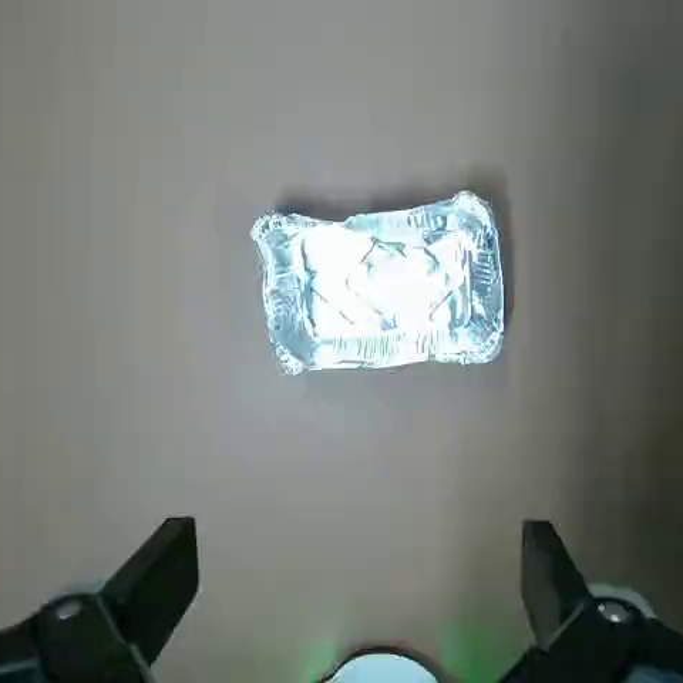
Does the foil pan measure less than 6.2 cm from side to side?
No.

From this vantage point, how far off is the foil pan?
54.6 cm.

